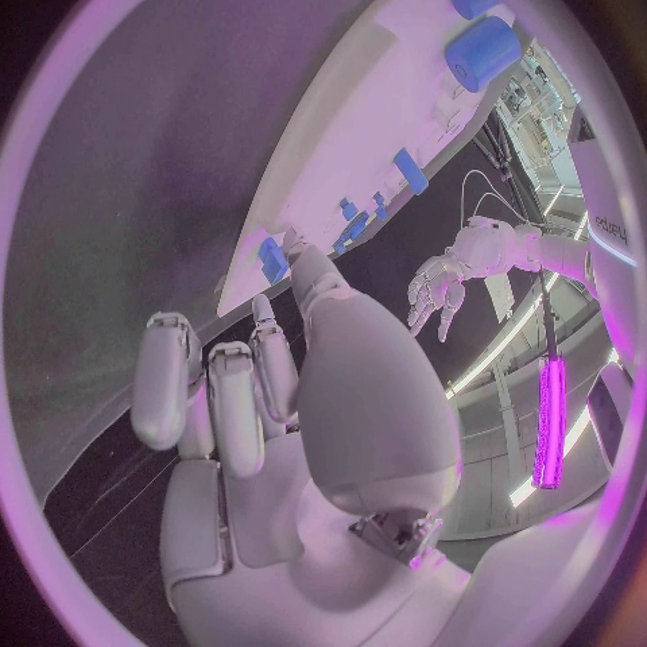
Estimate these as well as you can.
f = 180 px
> What's the camera depth reading for pixel (463,406)? Answer in a sentence.
It's roughly 2127 millimeters from the lens.
> What's the camera depth reading for pixel (376,294)? Answer in a sentence.
It's roughly 973 millimeters from the lens.
> What's the camera depth reading for pixel (458,402)? Answer in a sentence.
It's roughly 2163 millimeters from the lens.
> What's the camera depth reading for pixel (348,271)? Answer in a sentence.
It's roughly 968 millimeters from the lens.
> What's the camera depth reading for pixel (213,305)? Answer in a sentence.
It's roughly 164 millimeters from the lens.
> What's the camera depth reading for pixel (411,214)? Answer in a sentence.
It's roughly 663 millimeters from the lens.
> What's the depth of pixel (388,279) in this frame? Tell me briefly.
Looks like 945 millimeters.
